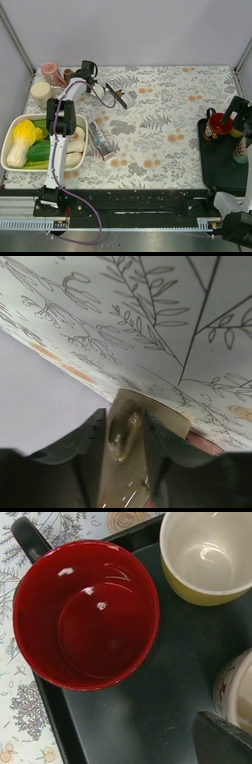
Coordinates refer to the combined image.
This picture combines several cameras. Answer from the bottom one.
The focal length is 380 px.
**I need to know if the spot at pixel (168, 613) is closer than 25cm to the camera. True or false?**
False.

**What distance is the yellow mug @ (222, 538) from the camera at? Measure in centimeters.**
Relative to the camera, the yellow mug @ (222, 538) sits at a depth of 34.5cm.

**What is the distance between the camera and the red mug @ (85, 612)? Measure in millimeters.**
Looking through the camera, the red mug @ (85, 612) is about 366mm away.

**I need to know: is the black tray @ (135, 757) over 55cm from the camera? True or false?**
False.

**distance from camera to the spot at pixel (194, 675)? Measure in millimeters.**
Measured from the camera, the spot at pixel (194, 675) is 363mm away.

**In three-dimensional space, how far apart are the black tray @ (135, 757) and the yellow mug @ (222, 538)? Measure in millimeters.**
The distance separating the black tray @ (135, 757) and the yellow mug @ (222, 538) is roughly 215mm.

